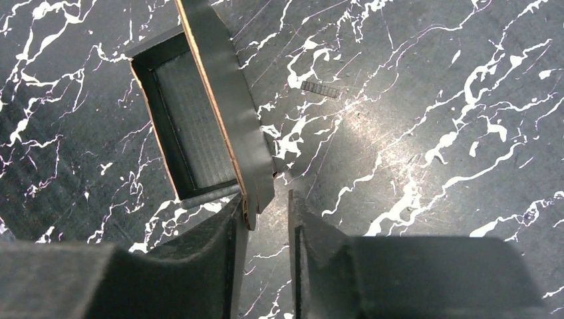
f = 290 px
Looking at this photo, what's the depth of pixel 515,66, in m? It's roughly 0.203 meters from the lens.
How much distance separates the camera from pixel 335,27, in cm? Its depth is about 22.4 centimeters.
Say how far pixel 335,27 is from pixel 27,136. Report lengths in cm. That's roughly 31.0 centimeters.
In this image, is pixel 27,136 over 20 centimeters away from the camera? yep
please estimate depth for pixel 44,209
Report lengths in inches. Maybe 11.2 inches.
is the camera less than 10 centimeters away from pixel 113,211 nope
